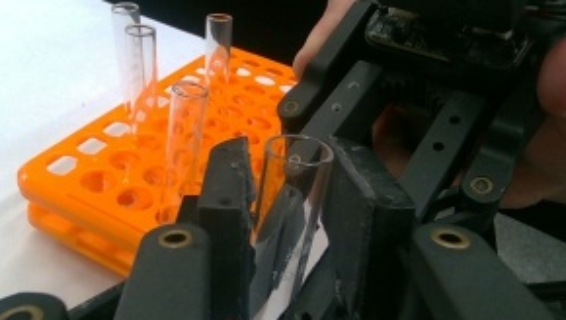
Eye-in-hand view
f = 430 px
(1) From the camera, how far is pixel (420, 268)? Answer in centimetres. Round it.
Solution: Looks like 7cm.
(2) From the camera, how far is pixel (90, 34)? Answer in centimetres. Round it.
Solution: Looks like 46cm.
(3) From the camera, how far is pixel (223, 244)? Answer in centimetres. Round it.
Solution: Looks like 8cm.
(4) From the camera, how far is pixel (69, 280)? Answer in centimetres. Round it.
Solution: Looks like 21cm.
(5) From the camera, how far is pixel (477, 77)? Answer in centimetres. Round it.
Solution: Looks like 13cm.
(6) From the camera, how far is pixel (0, 174)? Answer in centimetres. Round it.
Solution: Looks like 26cm.
(7) What's the length of the vector from pixel (223, 244) to pixel (90, 34)? Answer in centimetres. Round it.
Solution: Approximately 46cm.
